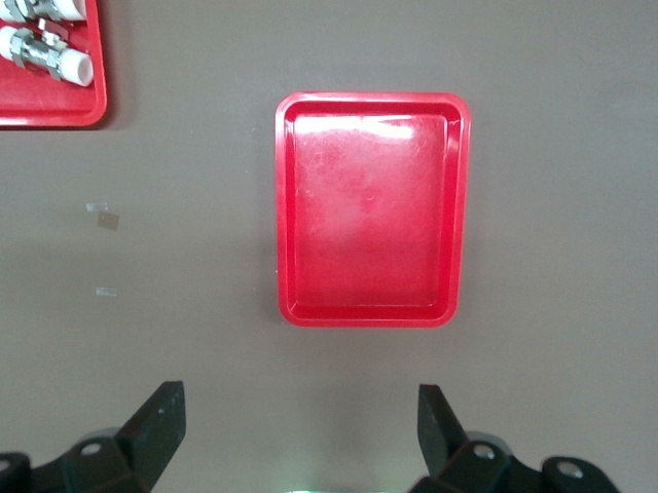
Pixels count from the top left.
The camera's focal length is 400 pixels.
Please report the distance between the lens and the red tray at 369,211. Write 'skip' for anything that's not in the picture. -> Looks like 23 inches.
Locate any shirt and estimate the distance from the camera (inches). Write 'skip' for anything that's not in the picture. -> skip
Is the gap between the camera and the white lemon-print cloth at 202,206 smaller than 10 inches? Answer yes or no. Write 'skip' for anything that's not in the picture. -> skip
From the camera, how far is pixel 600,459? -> About 26 inches.
